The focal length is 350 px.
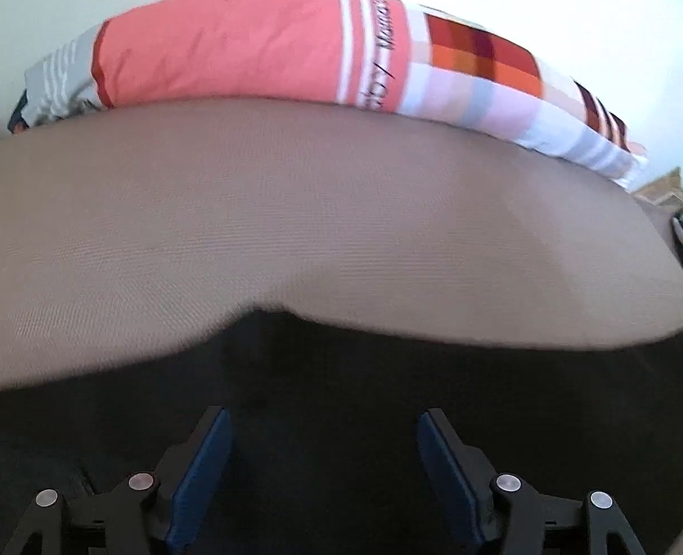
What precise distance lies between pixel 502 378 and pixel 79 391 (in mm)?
221

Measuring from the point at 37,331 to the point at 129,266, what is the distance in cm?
7.4

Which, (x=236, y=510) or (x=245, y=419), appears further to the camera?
(x=245, y=419)

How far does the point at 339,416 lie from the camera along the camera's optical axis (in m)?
0.146

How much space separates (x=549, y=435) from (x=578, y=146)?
1.576ft

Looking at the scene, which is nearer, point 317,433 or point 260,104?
point 317,433

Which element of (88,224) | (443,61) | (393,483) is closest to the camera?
(393,483)

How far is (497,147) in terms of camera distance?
0.416 meters

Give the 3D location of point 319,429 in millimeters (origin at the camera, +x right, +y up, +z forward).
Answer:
(-9, -66, 140)

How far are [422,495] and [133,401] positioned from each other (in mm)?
136

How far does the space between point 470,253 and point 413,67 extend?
0.234 metres

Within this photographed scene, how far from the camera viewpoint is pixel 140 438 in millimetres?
116

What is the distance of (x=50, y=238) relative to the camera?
190 mm

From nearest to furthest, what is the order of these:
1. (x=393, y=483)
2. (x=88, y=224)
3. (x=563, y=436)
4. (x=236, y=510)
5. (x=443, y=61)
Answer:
(x=236, y=510), (x=393, y=483), (x=563, y=436), (x=88, y=224), (x=443, y=61)

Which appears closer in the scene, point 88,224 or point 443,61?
point 88,224

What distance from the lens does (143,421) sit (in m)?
0.120

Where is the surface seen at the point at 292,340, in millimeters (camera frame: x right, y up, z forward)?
(-22, -29, 157)

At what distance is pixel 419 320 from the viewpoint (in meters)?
0.202

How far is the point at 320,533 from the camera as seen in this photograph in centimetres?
11.3

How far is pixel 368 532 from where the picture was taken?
11.6 cm

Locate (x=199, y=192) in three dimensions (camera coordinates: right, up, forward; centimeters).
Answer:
(-10.6, 6.7, 24.3)

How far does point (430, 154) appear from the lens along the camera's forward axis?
0.347 meters

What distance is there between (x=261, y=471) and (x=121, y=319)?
0.115m
